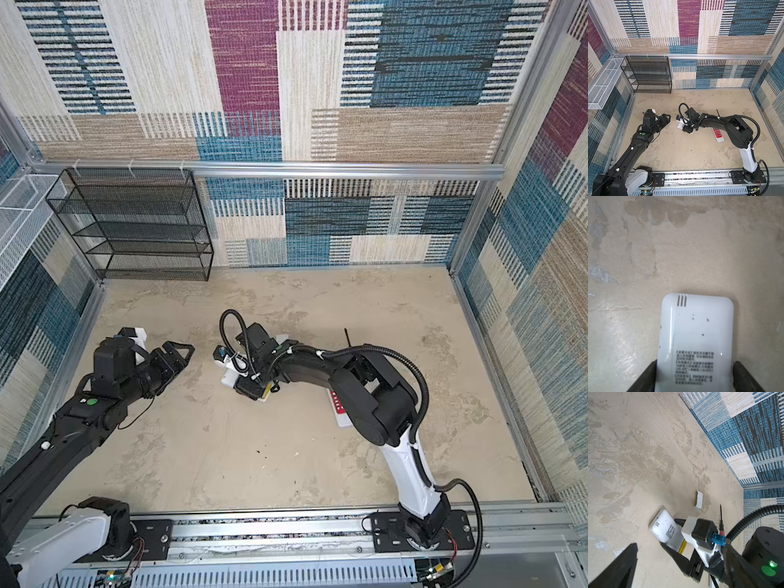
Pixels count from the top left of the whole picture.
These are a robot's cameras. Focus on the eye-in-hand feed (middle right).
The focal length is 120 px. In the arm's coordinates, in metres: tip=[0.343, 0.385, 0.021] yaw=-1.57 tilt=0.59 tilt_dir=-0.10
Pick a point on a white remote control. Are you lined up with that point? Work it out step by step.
White remote control: at (695, 335)
Spot straight below the gripper: (694, 370)
Offset right in the picture ~ 0.000 m
Offset up in the picture ~ 0.027 m
Picture right, in the arm's axes = (cos(yaw), sin(yaw)) = (cos(-1.57), sin(-1.57)) = (0.001, -1.000)
Picture up, in the arm's axes = (-sin(yaw), cos(yaw)) = (1.000, 0.001)
Move = offset right * picture right + offset up * picture up = 0.000 * (0.001, -1.000) + 0.027 * (1.000, 0.001) = (0.027, 0.000) m
Goal = tip + move = (0.343, 0.385) + (0.027, 0.000) = (0.370, 0.385) m
Distance to move = sqrt(0.027**2 + 0.000**2) = 0.027 m
Lined up (within 0.02 m)? 0.027 >= 0.02, so no
